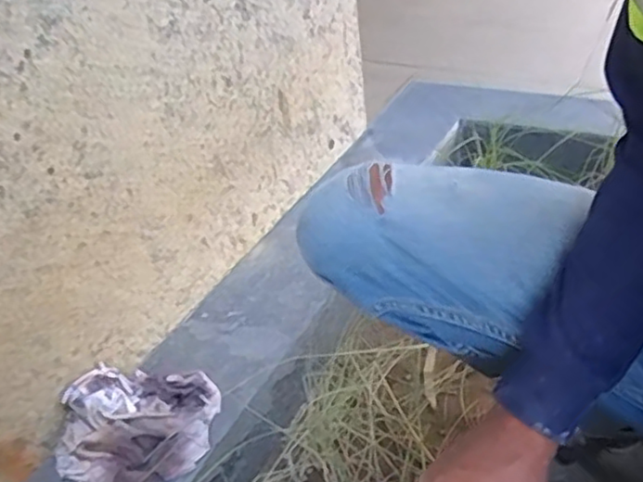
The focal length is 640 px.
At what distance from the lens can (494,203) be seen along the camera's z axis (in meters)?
0.511

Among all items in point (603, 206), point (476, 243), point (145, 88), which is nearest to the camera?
point (603, 206)

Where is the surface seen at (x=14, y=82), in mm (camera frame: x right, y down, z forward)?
(-251, -130, 545)

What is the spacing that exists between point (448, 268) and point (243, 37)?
0.450 meters

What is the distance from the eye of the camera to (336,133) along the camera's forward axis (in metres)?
1.069

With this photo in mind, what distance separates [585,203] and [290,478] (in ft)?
1.379

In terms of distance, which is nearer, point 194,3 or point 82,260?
point 82,260

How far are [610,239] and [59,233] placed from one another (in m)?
0.479

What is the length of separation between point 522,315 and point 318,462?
327 millimetres

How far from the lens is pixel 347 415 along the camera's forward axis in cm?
71.1

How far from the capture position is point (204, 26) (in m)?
0.734

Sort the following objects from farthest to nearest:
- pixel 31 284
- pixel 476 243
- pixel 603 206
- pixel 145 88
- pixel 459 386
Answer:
pixel 459 386 > pixel 145 88 > pixel 31 284 > pixel 476 243 > pixel 603 206

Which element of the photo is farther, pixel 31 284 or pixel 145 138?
pixel 145 138

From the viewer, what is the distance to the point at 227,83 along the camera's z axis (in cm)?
79.1

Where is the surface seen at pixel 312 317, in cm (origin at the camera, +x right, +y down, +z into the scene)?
(-1.0, 9.2, 78.0)

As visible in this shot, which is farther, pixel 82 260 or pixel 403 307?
pixel 82 260

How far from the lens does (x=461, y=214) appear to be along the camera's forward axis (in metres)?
0.513

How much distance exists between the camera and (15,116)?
552 millimetres

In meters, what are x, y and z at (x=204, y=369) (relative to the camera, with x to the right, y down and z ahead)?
(-0.129, 0.142, 0.726)

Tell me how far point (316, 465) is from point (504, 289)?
334 mm

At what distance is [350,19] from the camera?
40.40 inches

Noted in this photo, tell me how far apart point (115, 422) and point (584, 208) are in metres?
0.483

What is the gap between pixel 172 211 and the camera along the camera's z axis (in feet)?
2.456
